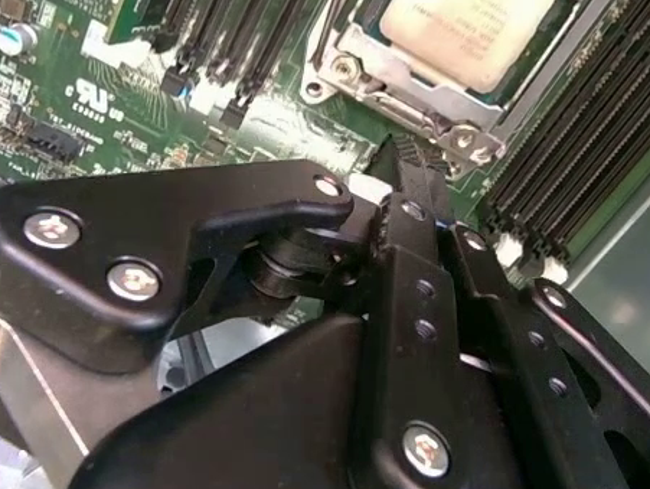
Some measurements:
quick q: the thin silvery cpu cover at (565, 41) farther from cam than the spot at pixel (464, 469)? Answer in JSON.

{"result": true}

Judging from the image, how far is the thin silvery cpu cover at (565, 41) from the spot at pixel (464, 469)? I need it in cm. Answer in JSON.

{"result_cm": 15.4}

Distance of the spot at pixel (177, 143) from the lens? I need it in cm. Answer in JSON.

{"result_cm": 20.4}

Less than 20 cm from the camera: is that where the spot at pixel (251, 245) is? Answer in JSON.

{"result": true}

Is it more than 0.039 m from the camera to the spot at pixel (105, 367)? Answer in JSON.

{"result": true}

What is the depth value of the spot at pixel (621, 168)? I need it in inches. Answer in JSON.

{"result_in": 7.6}

